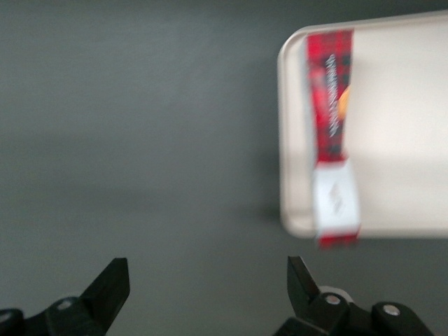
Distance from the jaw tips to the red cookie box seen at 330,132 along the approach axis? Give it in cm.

11.5 centimeters

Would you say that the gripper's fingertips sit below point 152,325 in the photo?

no

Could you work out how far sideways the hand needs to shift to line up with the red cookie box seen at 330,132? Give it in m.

0.115 meters to the right

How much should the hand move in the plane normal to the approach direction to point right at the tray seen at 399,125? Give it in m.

0.231 meters to the right, 0.080 meters up

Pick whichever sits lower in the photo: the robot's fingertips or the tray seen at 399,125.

the robot's fingertips

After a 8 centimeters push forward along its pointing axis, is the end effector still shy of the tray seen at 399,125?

yes

